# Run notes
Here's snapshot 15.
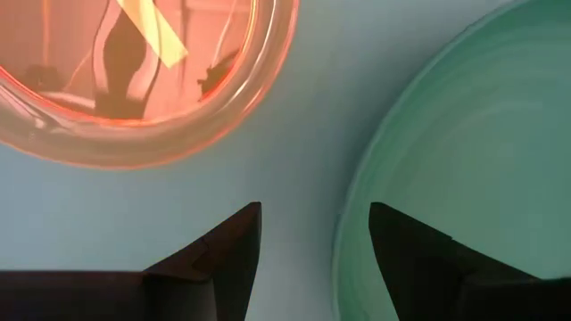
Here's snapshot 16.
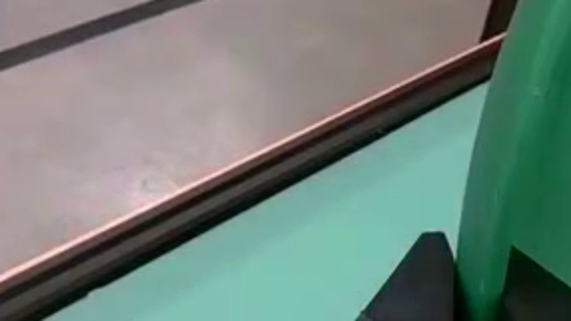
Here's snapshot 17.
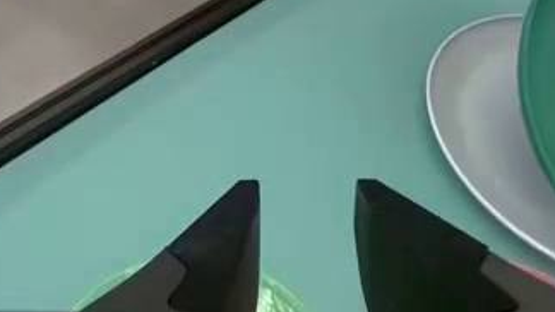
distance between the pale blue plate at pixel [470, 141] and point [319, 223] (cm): 13.5
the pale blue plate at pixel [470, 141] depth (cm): 41.6
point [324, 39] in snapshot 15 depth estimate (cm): 14.9
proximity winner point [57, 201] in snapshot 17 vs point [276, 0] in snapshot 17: point [57, 201] in snapshot 17
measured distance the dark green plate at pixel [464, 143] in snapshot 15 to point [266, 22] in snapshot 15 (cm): 13.3
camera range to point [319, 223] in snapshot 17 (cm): 37.2
